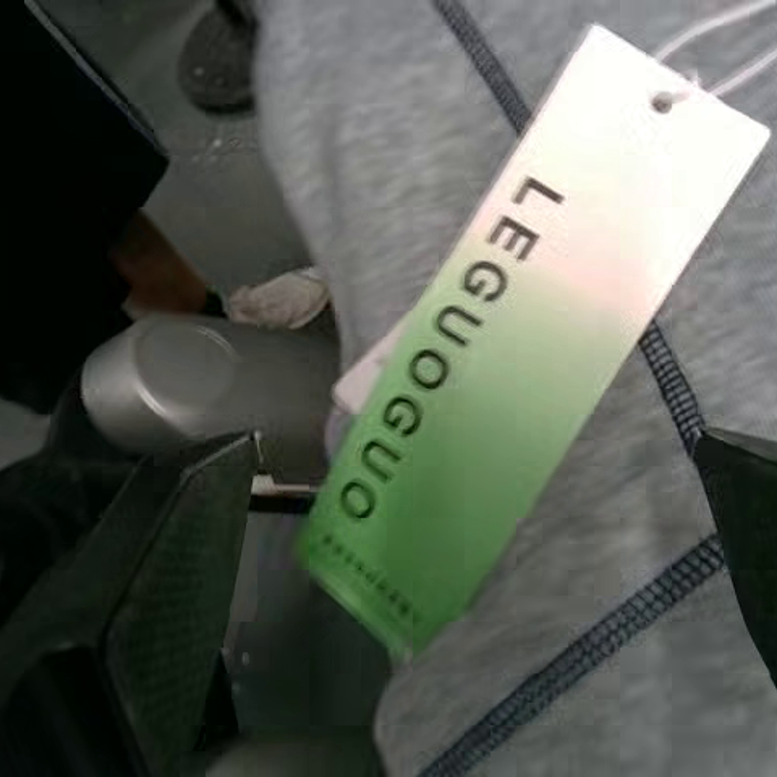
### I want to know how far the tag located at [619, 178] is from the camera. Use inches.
Approximately 5.4 in.

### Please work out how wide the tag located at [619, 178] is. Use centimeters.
My estimate is 4.4 cm.

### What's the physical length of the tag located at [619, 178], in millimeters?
Approximately 140 mm.

